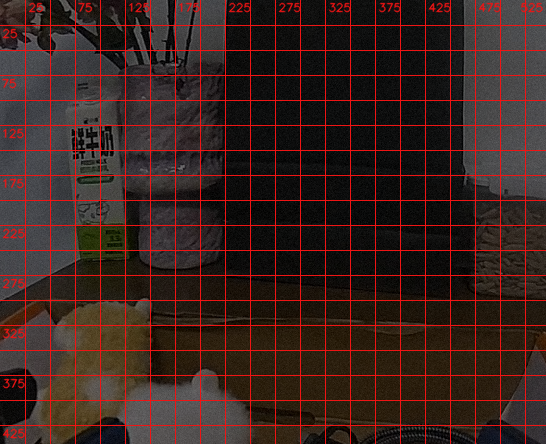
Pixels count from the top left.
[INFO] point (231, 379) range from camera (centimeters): 33
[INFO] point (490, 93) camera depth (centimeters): 57
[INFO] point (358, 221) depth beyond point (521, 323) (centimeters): 9
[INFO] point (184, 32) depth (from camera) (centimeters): 62
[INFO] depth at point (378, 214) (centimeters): 53
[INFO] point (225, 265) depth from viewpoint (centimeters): 60
